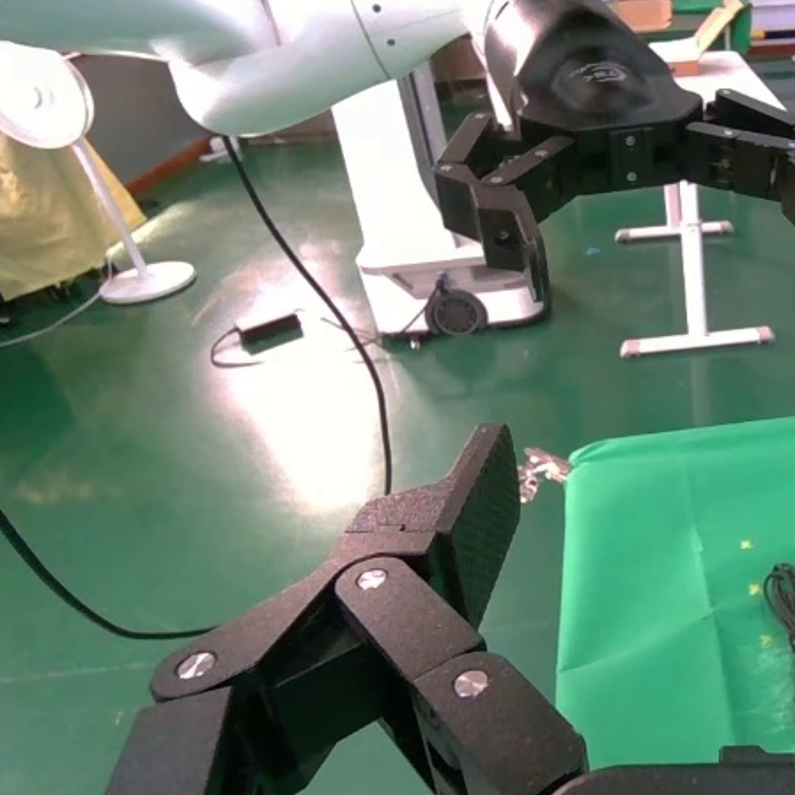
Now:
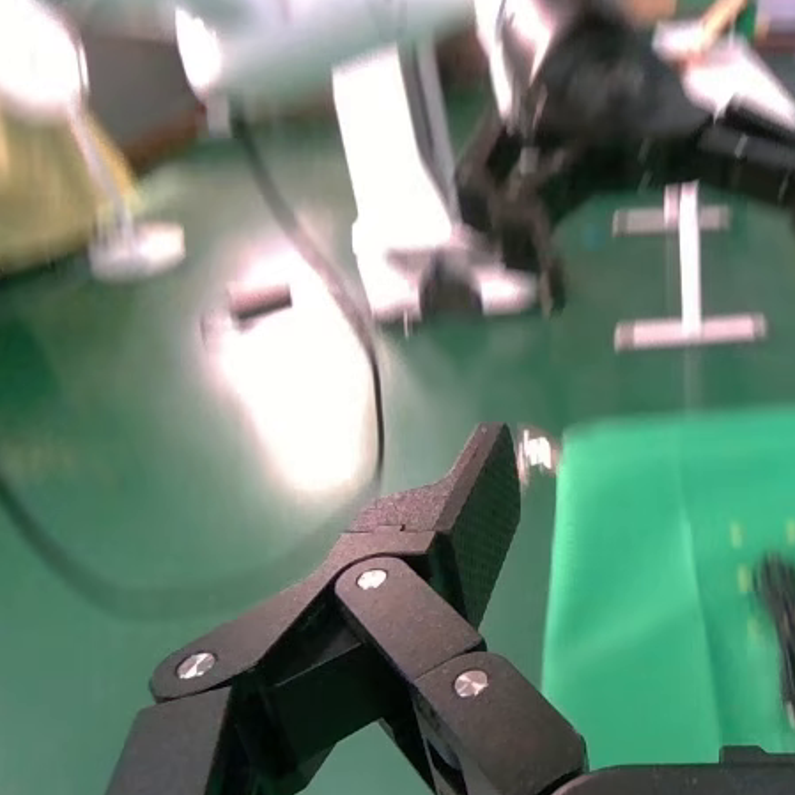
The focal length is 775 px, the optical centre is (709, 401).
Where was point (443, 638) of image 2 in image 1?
on the gripper
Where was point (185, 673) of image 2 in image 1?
on the gripper
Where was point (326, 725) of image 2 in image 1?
on the gripper
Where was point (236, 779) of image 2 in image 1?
on the gripper
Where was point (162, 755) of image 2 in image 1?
on the gripper
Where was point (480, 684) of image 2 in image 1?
on the gripper
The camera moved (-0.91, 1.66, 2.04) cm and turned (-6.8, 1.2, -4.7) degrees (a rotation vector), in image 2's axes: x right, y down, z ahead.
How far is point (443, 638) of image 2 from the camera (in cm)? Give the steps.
Match in image 1: it moves with the camera, so can't triangulate
Depth: about 8.9 cm
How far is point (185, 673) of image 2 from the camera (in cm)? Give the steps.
Match in image 1: it moves with the camera, so can't triangulate
Depth: about 8.5 cm
